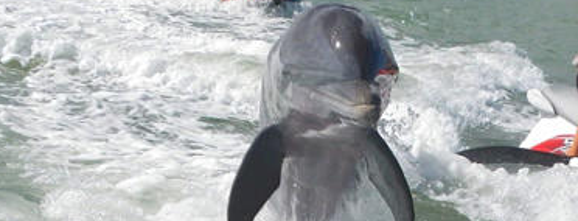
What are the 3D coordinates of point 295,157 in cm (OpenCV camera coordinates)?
(3, 17, 275)

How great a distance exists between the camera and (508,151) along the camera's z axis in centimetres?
525

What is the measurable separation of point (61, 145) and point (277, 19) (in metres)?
10.7

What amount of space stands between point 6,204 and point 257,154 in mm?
1985

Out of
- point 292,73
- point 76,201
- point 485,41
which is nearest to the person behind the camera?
point 292,73

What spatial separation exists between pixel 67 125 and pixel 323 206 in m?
3.60

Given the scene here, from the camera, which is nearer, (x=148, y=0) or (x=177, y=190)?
(x=177, y=190)

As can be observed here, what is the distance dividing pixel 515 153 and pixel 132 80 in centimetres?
450

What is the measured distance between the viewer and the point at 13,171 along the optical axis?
4.60 metres

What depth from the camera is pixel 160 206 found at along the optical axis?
414 cm

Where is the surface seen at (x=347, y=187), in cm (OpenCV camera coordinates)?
(21, 28, 276)

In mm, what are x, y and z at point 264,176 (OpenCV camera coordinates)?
(-73, 211, 2467)

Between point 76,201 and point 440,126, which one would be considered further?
point 440,126

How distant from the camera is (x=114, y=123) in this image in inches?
243

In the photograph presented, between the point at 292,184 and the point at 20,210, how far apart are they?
164 cm

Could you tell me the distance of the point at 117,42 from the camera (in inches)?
387

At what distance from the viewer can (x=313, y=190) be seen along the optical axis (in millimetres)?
2810

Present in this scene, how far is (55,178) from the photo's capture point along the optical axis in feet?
14.9

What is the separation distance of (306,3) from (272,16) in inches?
178

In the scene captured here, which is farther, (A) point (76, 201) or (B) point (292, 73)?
(A) point (76, 201)

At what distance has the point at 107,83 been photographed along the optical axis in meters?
8.02

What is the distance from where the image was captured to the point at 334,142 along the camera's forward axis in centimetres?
261

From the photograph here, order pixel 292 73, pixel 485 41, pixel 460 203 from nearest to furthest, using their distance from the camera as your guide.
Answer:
pixel 292 73 < pixel 460 203 < pixel 485 41
